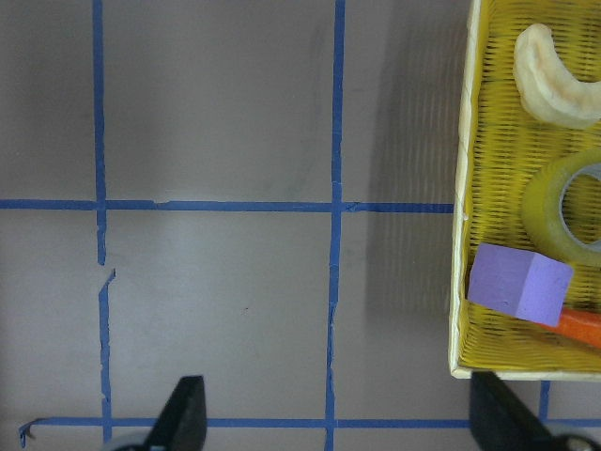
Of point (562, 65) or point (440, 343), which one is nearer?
point (562, 65)

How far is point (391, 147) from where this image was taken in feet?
1.473

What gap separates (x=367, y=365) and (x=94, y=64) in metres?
0.423

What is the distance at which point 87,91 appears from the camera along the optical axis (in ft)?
1.443

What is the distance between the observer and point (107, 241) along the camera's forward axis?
45.7 cm

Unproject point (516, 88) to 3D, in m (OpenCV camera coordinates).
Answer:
(0.215, -0.139, 0.437)

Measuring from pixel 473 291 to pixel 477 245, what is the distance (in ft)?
0.184

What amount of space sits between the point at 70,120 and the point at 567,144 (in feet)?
1.670

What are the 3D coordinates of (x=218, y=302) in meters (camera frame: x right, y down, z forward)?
(-0.089, 0.080, 0.466)

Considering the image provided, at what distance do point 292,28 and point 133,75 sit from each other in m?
0.166

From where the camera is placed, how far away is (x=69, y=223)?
1.492 feet

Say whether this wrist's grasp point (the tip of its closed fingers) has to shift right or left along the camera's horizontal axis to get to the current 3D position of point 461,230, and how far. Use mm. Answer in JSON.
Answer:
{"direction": "right", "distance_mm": 129}

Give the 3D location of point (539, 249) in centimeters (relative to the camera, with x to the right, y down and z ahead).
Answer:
(23.9, 2.2, 43.7)

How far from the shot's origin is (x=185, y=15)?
432mm

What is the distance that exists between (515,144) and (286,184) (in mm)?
237

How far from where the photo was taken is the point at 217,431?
0.482m

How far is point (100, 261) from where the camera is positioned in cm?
46.0

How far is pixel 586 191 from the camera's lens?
0.454 metres

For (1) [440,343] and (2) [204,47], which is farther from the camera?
(1) [440,343]

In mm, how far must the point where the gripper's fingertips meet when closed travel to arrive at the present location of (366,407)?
354

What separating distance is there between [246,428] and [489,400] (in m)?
0.408

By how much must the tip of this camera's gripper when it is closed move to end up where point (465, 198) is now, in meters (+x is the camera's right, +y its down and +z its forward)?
(0.134, -0.083, 0.228)

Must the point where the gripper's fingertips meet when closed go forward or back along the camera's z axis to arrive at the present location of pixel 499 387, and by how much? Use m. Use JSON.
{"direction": "back", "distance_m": 0.029}

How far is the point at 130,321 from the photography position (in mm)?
468

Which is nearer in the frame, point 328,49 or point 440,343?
point 328,49

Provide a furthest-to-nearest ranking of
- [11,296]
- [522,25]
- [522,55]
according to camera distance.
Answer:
1. [11,296]
2. [522,25]
3. [522,55]

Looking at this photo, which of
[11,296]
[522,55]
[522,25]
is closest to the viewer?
[522,55]
